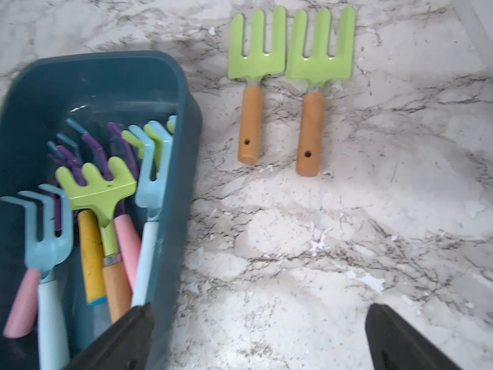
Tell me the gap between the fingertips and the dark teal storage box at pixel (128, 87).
About 29.6 centimetres.
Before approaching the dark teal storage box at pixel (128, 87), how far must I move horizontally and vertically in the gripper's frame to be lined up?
Left 15.4 centimetres, up 5.7 centimetres.
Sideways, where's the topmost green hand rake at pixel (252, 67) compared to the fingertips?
Left 0.3 centimetres.
